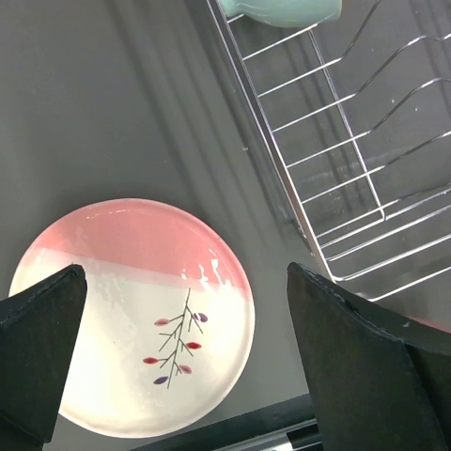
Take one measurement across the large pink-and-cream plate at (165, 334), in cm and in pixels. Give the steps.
Real size ≈ 20.9 cm
Opposite edges: (94, 203), (186, 425)
Size in the image = √((186 - 94)² + (425 - 203)²) = 240 px
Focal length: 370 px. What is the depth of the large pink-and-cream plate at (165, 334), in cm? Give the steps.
Distance = focal length × real size / size in the image = 370 × 20.9 / 240 = 32.2 cm
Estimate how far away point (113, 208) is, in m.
0.305
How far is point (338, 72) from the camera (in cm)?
30.0
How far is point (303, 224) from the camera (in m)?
0.302
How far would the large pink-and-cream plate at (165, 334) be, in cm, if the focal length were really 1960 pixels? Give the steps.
Distance = focal length × real size / size in the image = 1960 × 20.9 / 240 = 170.7 cm
